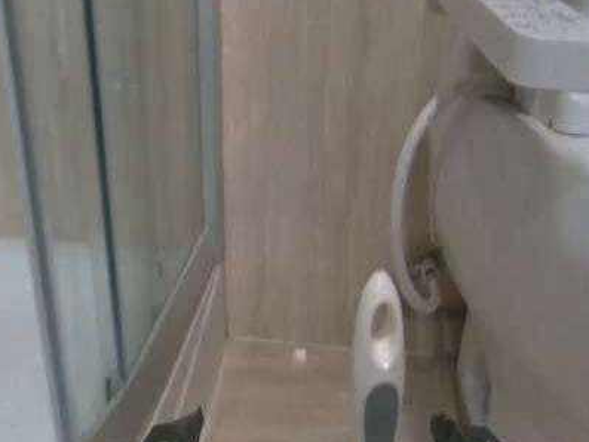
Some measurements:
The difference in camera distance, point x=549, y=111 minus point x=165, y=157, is -11.8 inches.
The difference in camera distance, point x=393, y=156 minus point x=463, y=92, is 9.4 inches.
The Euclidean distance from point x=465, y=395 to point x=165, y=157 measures 22.8 inches.
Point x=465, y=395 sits 31.8 inches from the camera.
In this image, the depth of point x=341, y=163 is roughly 32.6 inches.
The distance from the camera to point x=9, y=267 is 32.2 inches.
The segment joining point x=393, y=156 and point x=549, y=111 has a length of 14.9 inches.
